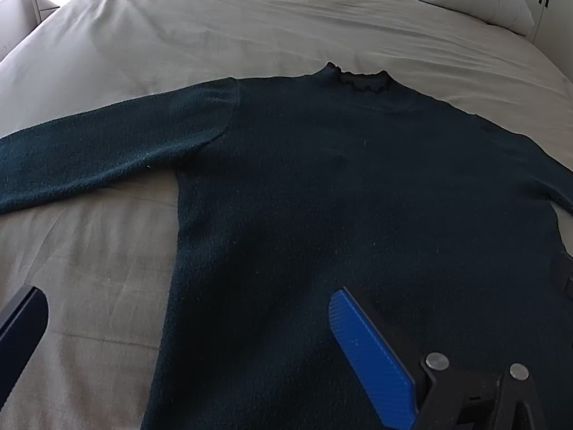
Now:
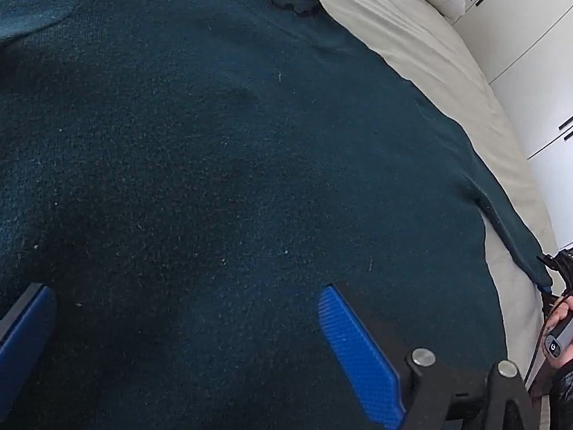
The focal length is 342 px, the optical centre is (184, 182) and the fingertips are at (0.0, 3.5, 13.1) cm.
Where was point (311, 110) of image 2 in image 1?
[390, 160]
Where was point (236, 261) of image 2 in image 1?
[344, 251]
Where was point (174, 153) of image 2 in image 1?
[301, 198]
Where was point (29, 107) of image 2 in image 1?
[219, 182]
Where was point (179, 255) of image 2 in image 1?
[310, 248]
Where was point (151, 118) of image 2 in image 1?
[286, 181]
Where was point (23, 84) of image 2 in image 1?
[213, 170]
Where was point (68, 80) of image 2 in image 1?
[237, 166]
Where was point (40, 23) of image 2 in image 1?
[212, 135]
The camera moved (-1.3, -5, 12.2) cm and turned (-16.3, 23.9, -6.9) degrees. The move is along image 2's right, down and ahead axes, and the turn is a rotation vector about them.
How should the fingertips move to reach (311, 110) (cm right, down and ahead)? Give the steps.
Same point in image 1: (390, 160)
Lens distortion: too large to triangulate
Depth by eye ≈ 22.6 cm
Right of the camera ≈ 8.9 cm
Down from the camera ≈ -5.1 cm
From the fingertips = (right, down, depth) - fingertips = (8.9, -5.1, 22.6) - (0.0, 3.5, 13.1) = (8.9, -8.6, 9.5) cm
Is that point where the fingertips would close? no
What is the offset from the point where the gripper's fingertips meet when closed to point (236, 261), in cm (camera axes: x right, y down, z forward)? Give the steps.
Same point in image 1: (344, 251)
Lens distortion: too large to triangulate
Depth by eye ≈ 14.8 cm
Right of the camera = (x - centre x) * depth / focal length = (236 - 184) * 14.8 / 342 = 2.3 cm
Down from the camera = (y - centre y) * depth / focal length = (261 - 182) * 14.8 / 342 = 3.4 cm
From the fingertips = (right, down, depth) - fingertips = (2.3, 3.4, 14.8) - (0.0, 3.5, 13.1) = (2.3, -0.1, 1.7) cm
Is that point where the fingertips would close? no
